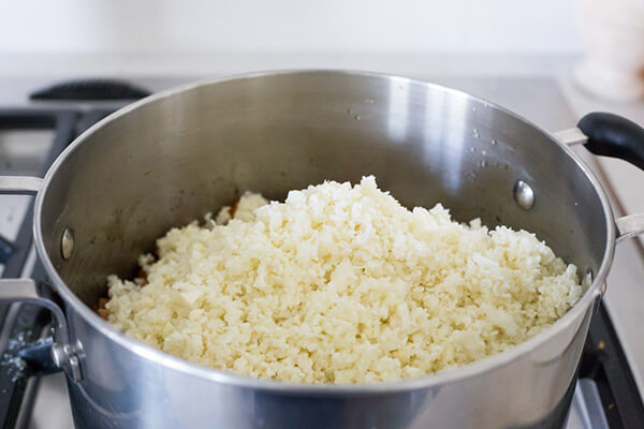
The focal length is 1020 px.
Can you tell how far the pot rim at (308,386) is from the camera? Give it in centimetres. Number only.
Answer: 43.0
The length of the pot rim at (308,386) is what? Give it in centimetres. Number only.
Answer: 24.5
